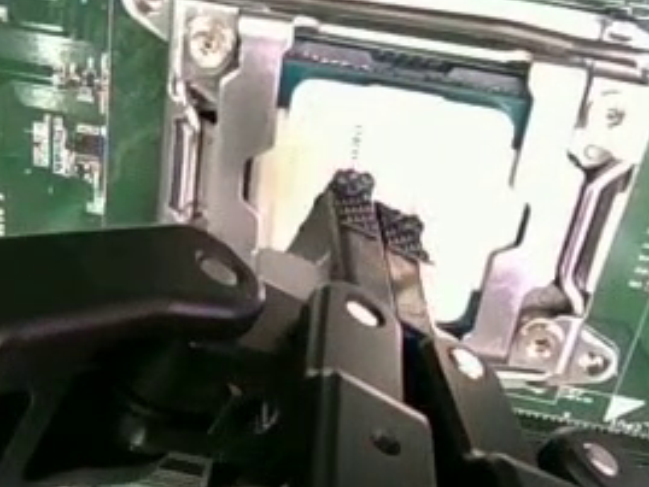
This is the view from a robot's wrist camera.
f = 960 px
Q: In this picture, how far from the camera is the cpu socket at 575,150? (Unit: millimeters)
A: 169 millimeters
Q: Is the point at 189,290 nearer to the camera than the point at 476,230, or the other way round?
A: the point at 189,290
Q: Tell me how far into the scene the point at 102,32 sits, measured from the camera. (Unit: millimeters)
A: 173 millimeters
Q: From the camera, how far is the point at 51,223? (Unit: millimeters)
A: 192 millimeters
Q: Could you estimate how far the point at 406,372 is from the camera? (Unit: millimeters)
A: 124 millimeters
